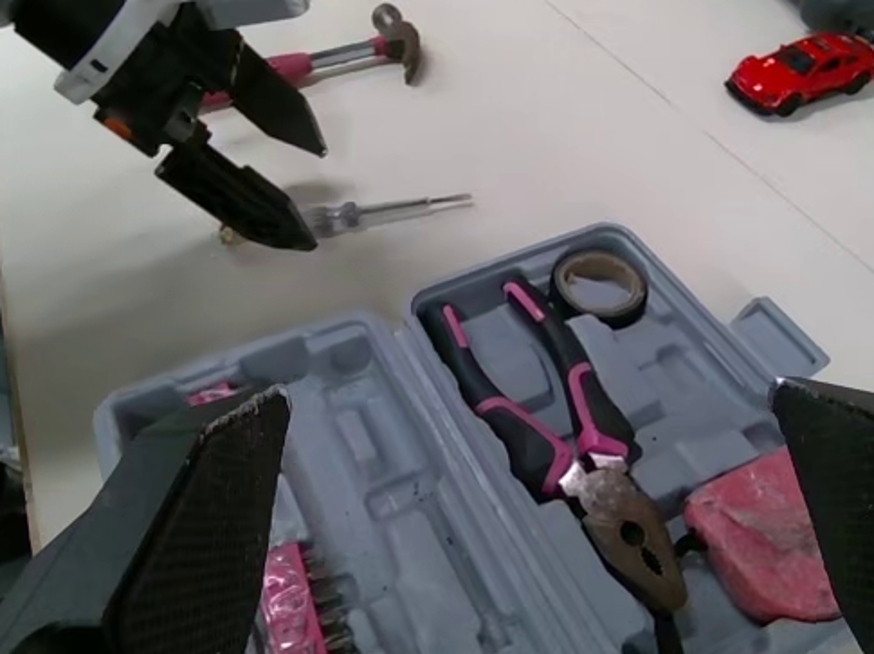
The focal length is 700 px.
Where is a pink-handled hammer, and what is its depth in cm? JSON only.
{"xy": [328, 53], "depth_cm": 46.1}
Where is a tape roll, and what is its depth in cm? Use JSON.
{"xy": [599, 285], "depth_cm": 32.9}
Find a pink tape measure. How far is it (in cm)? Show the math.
Position in the image: (759, 535)
Edge pixels: (731, 470), (782, 618)
Size in pixels = sqrt((782 - 731)**2 + (618 - 470)**2) = 157 px
Real size ~ 5.2 cm
Depth = focal length * real size / size in pixels = 700 * 5.2 / 157 = 23.2 cm
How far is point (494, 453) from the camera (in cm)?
26.8
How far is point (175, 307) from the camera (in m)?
0.334
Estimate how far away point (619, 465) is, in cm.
25.8
